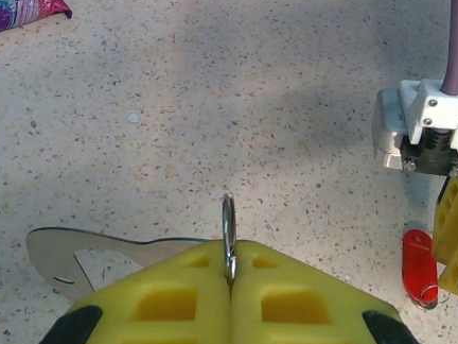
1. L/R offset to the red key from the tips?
right: 12.2 centimeters
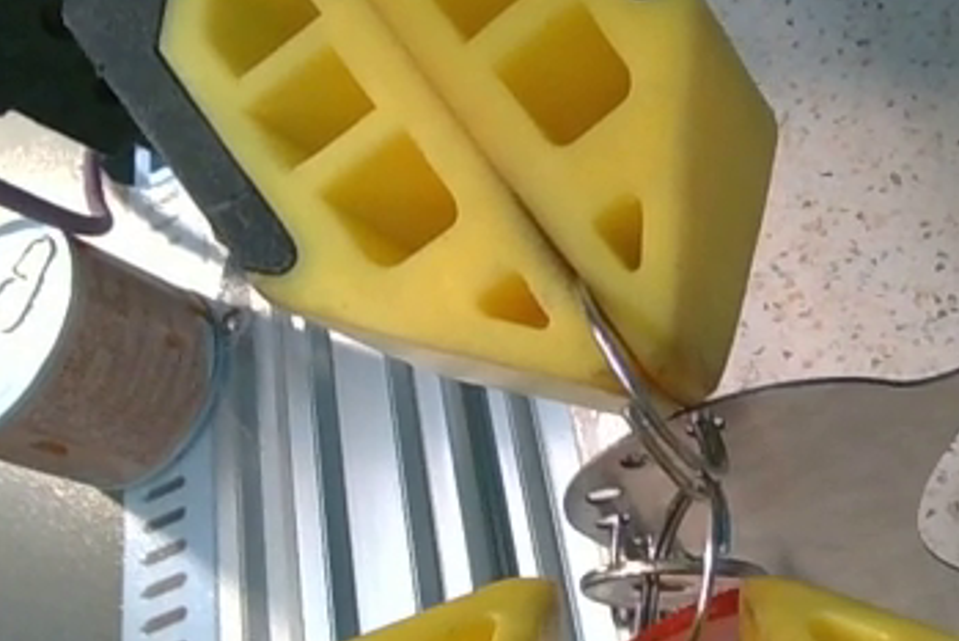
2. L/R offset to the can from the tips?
left: 17.0 centimeters
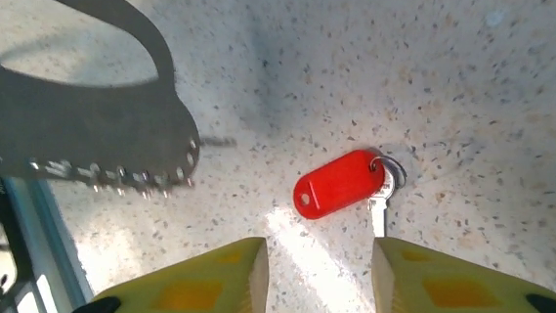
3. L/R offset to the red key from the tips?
right: 1.4 centimeters
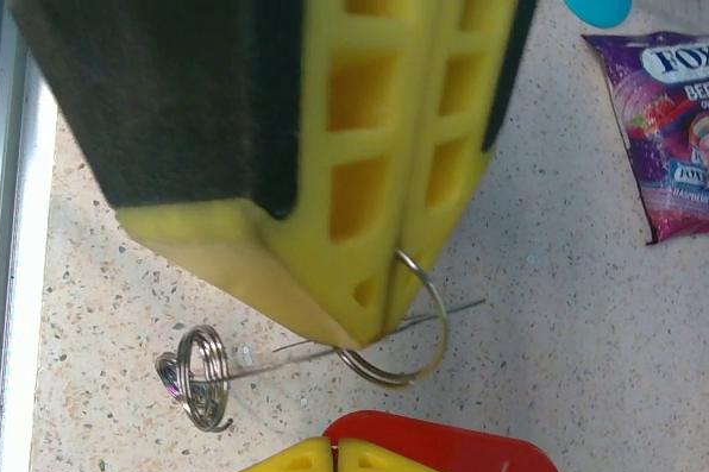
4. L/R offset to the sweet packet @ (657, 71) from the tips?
right: 23.0 centimeters
